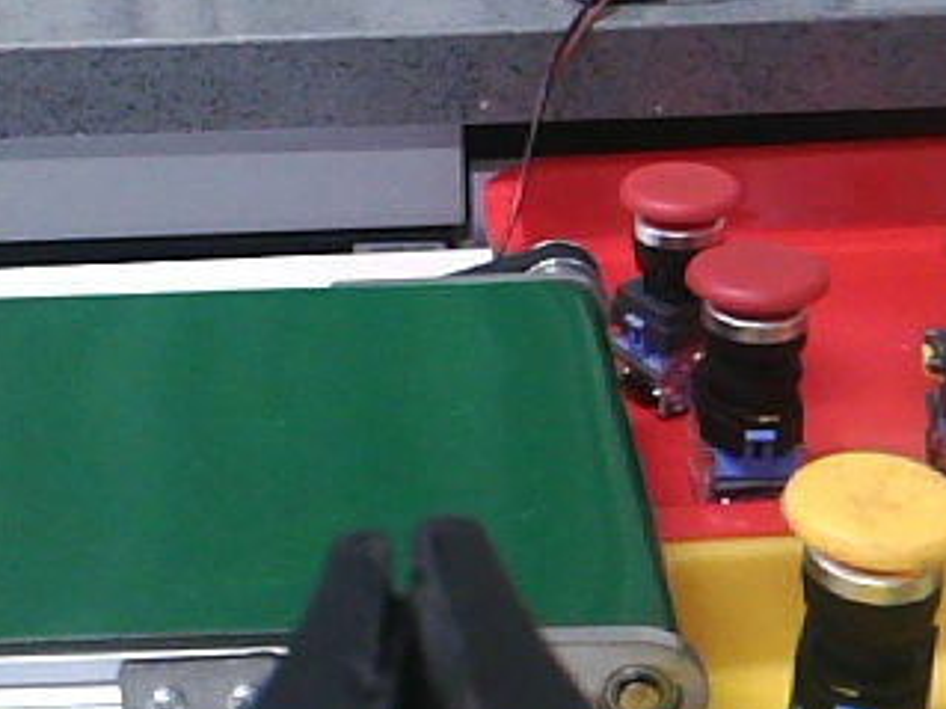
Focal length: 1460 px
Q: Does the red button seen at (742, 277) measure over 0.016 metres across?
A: Yes
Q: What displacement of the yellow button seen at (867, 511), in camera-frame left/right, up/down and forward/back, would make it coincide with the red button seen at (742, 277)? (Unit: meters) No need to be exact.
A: Left by 0.00 metres, up by 0.05 metres, forward by 0.10 metres
